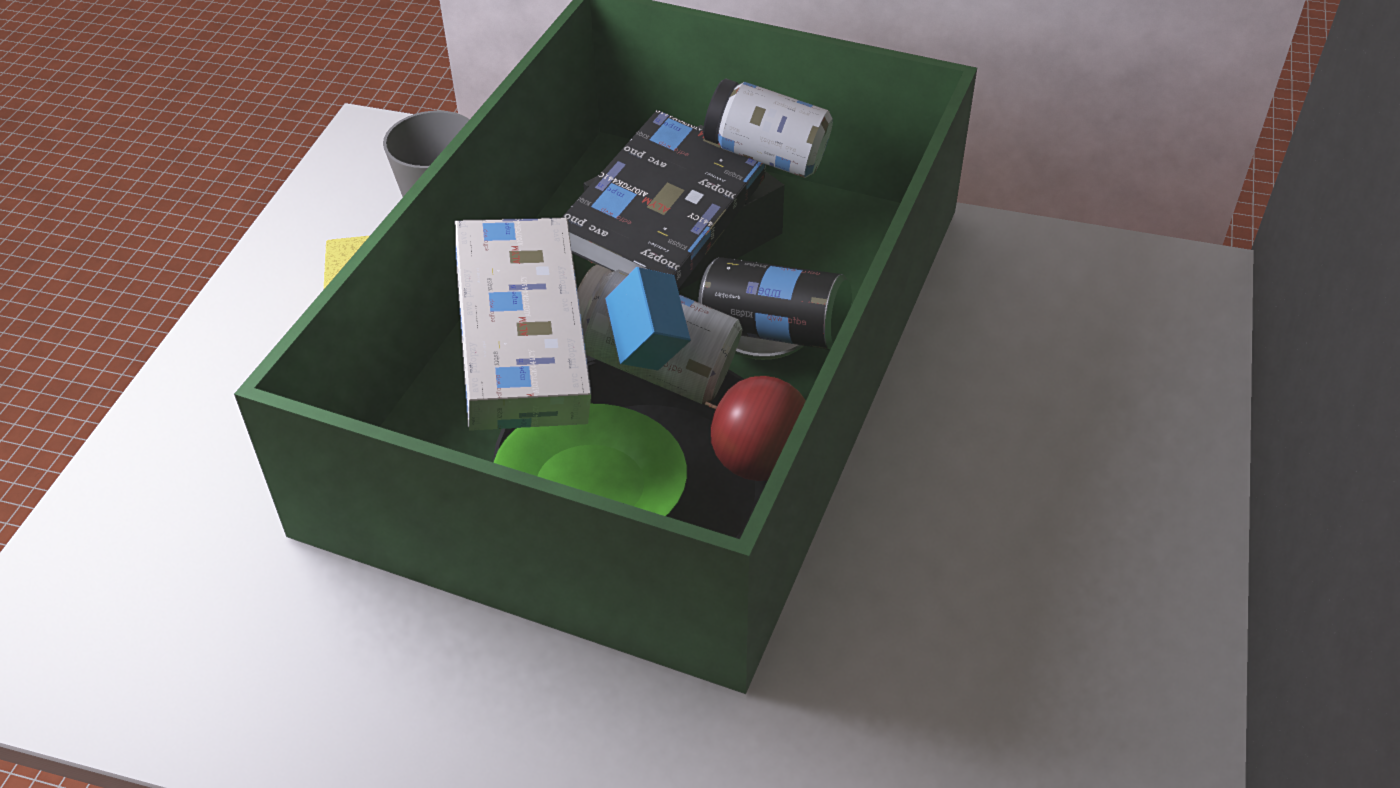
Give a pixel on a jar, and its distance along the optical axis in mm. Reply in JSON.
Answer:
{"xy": [768, 127], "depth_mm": 1259}

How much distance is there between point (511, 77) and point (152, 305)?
1.394 m

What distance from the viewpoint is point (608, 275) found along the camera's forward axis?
1.162 metres

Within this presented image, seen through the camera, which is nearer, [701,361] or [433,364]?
[701,361]

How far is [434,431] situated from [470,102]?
0.795 meters

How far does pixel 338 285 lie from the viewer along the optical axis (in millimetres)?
1104

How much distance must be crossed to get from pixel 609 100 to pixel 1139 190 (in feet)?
2.188

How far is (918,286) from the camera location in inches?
51.94

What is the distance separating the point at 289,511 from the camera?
111.6 centimetres

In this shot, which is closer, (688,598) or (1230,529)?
(688,598)

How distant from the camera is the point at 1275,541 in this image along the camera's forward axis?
1044 millimetres

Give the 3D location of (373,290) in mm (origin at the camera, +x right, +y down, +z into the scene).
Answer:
(-267, -85, 1153)

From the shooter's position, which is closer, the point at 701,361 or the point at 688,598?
the point at 688,598

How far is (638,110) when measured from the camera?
1.476 m

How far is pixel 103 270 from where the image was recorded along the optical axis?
251.1 cm

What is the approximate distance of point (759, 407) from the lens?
1.074 m

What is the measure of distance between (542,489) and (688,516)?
0.710 feet

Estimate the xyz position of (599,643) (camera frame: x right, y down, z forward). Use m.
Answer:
(-0.077, 0.190, 1.073)

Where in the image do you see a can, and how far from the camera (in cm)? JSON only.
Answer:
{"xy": [778, 300], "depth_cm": 120.2}
